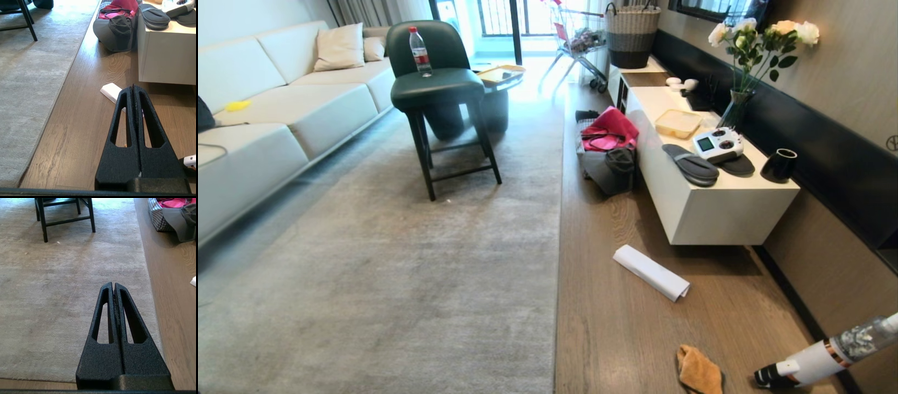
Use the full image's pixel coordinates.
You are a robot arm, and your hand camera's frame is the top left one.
[request] what depth is the floor at (74,131) at
[inches]
[reply] 35.6 inches
[request] what depth is the surface at (51,95) at
[inches]
[reply] 42.6 inches
[request] what depth is the surface at (34,59) at
[inches]
[reply] 53.6 inches
[request] what depth is the surface at (54,129) at
[inches]
[reply] 36.2 inches
[request] what depth is the surface at (179,31) at
[inches]
[reply] 30.1 inches
[request] what depth is the surface at (184,22) at
[inches]
[reply] 31.4 inches
[request] Say whether the surface at (3,18) sits closer to the lens than the surface at (110,50) does.
[reply] no
[request] What distance is there between the surface at (179,31) and the floor at (74,131) (inches)?
[reply] 27.5 inches
